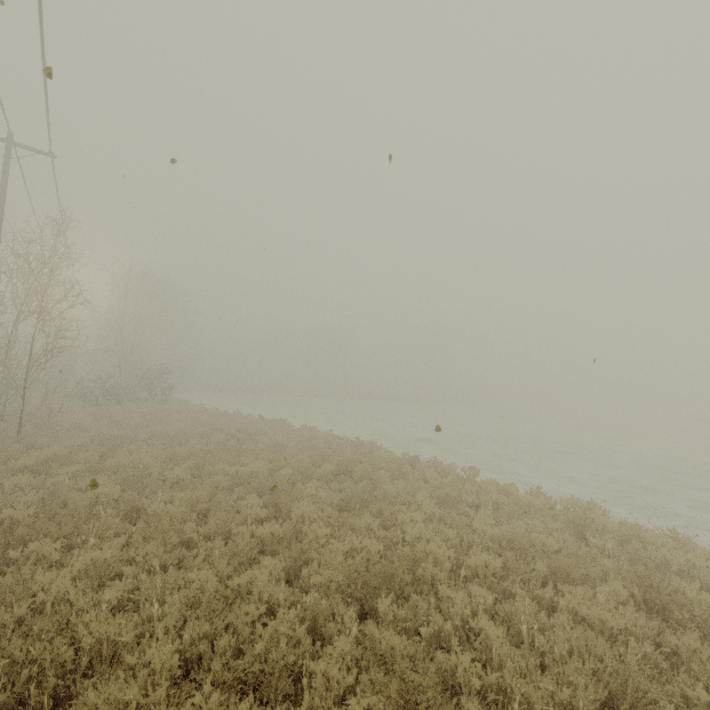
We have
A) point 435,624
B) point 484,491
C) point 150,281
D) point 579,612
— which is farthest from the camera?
point 150,281

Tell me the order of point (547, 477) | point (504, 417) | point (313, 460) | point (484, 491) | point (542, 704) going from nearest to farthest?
point (542, 704) < point (484, 491) < point (313, 460) < point (547, 477) < point (504, 417)

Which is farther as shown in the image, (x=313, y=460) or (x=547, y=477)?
(x=547, y=477)

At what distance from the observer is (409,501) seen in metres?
9.57

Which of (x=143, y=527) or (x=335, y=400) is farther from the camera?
(x=335, y=400)

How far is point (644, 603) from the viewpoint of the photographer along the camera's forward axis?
18.4 ft

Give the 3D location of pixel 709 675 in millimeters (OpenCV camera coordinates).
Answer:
(3869, 3502, 3993)

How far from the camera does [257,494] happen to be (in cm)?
936

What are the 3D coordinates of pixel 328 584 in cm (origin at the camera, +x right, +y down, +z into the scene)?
(-38, 337, 535)

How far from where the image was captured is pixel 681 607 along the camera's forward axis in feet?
16.8

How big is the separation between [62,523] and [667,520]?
14.5 m

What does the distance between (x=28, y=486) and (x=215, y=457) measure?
5273 millimetres

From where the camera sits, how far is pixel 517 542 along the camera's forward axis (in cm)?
691

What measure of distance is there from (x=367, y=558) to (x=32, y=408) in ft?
80.1

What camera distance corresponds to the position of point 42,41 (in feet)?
29.3

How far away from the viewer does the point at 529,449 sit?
2102cm

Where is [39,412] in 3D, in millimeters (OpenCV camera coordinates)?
(-16944, 3113, 19699)

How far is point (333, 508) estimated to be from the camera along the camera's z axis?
889 cm

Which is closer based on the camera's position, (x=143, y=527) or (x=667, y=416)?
(x=143, y=527)

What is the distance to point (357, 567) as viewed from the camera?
6032mm
